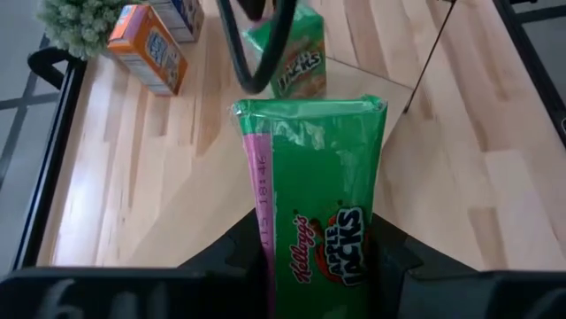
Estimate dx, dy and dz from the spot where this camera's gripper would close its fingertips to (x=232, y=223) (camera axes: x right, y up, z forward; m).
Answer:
(-0.073, -0.054, 0.232)

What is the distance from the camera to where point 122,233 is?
1.337 ft

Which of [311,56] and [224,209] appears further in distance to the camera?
[224,209]

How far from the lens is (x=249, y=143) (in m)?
0.07

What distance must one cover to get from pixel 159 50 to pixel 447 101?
16.87 inches

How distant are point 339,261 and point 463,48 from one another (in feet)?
1.59

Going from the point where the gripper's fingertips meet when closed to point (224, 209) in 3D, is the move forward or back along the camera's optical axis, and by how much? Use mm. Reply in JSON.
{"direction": "forward", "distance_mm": 239}

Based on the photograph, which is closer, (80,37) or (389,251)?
(389,251)

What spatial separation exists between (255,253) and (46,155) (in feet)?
1.83

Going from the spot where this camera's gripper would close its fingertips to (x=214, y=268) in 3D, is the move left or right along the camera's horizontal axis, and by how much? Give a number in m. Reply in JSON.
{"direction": "left", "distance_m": 0.024}

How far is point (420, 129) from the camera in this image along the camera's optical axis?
39.5 cm

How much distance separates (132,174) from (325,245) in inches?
17.56

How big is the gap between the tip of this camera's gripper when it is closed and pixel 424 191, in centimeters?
30.4

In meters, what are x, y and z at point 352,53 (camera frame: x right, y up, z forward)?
(0.109, 0.175, 0.461)

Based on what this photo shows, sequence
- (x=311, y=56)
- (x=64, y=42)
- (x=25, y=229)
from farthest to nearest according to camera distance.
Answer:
(x=64, y=42)
(x=25, y=229)
(x=311, y=56)

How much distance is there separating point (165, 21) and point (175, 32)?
2.5 centimetres

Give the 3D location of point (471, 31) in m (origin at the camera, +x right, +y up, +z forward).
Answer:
(0.291, 0.203, 0.441)

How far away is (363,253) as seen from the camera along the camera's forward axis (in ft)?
0.24

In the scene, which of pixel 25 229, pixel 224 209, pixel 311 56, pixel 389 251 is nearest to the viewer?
pixel 389 251

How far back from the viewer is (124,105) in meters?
0.50

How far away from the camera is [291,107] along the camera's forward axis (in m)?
0.07

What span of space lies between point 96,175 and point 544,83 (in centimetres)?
67.0

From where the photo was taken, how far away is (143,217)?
41.1cm

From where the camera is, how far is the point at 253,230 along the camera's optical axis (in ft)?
0.25

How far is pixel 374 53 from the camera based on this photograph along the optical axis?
0.45 meters

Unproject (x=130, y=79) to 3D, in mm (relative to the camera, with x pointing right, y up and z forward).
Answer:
(-281, 150, 518)
